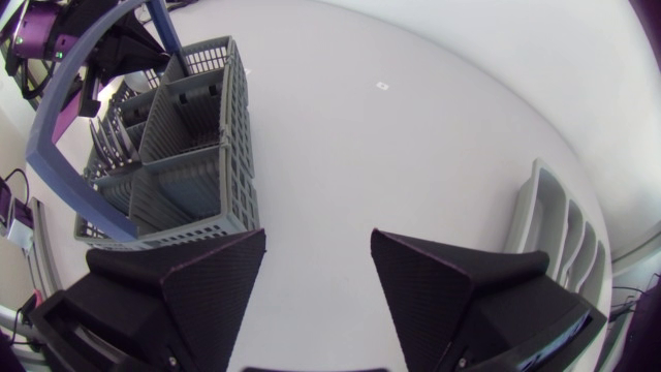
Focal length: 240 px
Tell me which of the spot at (460, 301) and the spot at (383, 133) sits nearer to the lens.
the spot at (460, 301)
Need to know if the spot at (139, 68) is further from the camera than the spot at (407, 335).
yes
Depth to the spot at (228, 11), please. Answer in centimetres.
roughly 53.0 centimetres
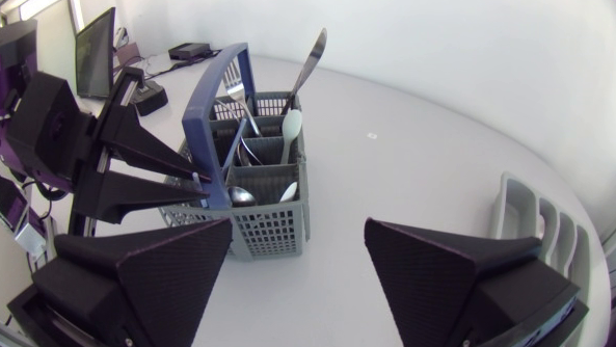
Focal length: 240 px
Tell me which of the spot at (218, 302) and the spot at (170, 33) sits nearer to the lens.
the spot at (218, 302)
Need to know if the spot at (366, 292) is further from the camera than the spot at (344, 184).
no
Depth to the spot at (128, 10), please. Answer in centimetres.
roughly 128.5 centimetres
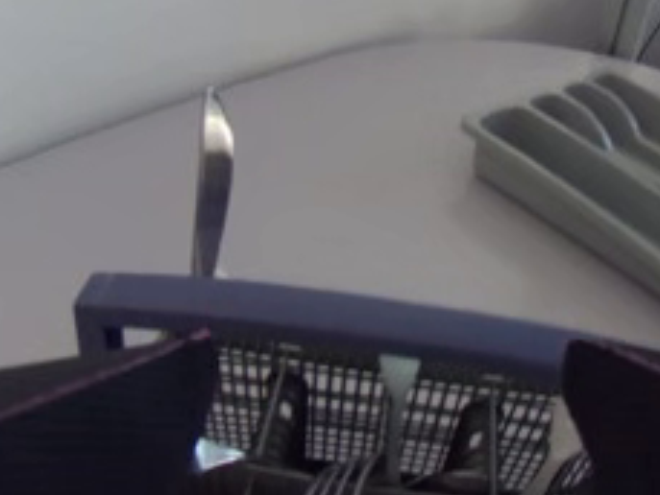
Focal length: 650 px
Tell me which of the spot at (50, 251) and the spot at (598, 398) sits nearer to the lens.
the spot at (598, 398)
Need to know if the spot at (523, 375) is further from the camera than the spot at (402, 64).
no
Depth to the spot at (612, 130), please. Answer in centimetres.
roughly 69.1 centimetres
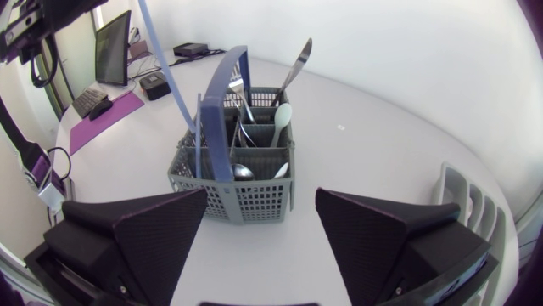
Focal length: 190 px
Tell me which of the spot at (366, 84) and the spot at (347, 114) sits nearer to the lens.
the spot at (347, 114)
Need to know if the spot at (237, 178) is further from the camera than the spot at (369, 104).
no
Depth to the spot at (238, 88), please. Answer in centimetres.
roughly 31.5 centimetres
